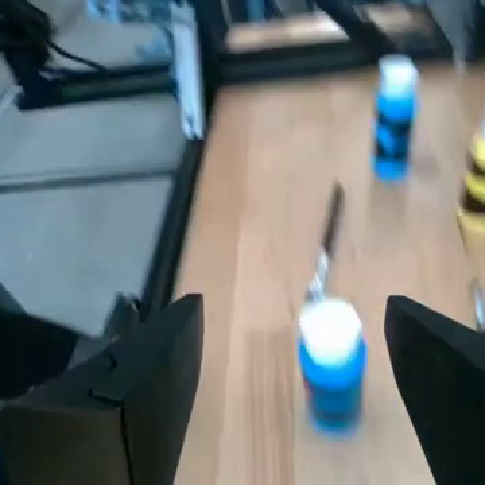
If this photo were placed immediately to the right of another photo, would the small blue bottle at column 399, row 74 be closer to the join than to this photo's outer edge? No.
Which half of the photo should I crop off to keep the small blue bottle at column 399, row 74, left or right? Left.
